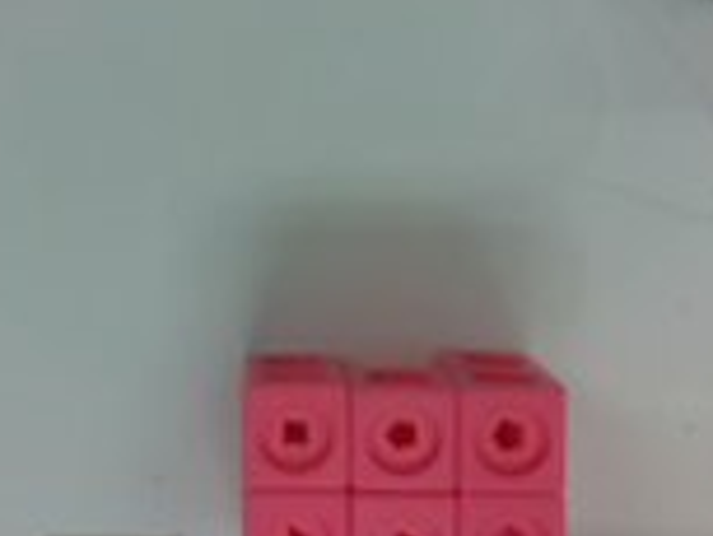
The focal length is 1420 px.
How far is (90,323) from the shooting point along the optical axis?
29.5cm

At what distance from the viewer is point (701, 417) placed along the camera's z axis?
30.6 cm

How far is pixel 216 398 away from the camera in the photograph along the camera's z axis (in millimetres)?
298

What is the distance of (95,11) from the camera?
290 millimetres

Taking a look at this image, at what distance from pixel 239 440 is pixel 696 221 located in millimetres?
105

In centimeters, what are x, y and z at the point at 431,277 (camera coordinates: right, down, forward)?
(1.6, 0.2, 30.0)

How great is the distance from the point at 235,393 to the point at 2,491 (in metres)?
0.053

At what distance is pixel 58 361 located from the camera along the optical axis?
29.5 cm

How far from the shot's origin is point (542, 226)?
0.987 ft

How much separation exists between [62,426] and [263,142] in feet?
0.238

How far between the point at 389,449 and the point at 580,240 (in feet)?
0.219

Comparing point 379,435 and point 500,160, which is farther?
point 500,160

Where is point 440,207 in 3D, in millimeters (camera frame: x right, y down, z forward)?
(17, -13, 299)

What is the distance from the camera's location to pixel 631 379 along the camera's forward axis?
11.99 inches

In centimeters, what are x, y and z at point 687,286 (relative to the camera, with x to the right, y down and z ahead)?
(6.8, 0.4, 30.4)

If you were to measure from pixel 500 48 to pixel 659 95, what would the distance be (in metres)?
0.034

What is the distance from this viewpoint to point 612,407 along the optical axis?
0.305 meters

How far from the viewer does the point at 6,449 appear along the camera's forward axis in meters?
0.296

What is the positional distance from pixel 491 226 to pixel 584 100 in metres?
0.032

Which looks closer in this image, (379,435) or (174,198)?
(379,435)
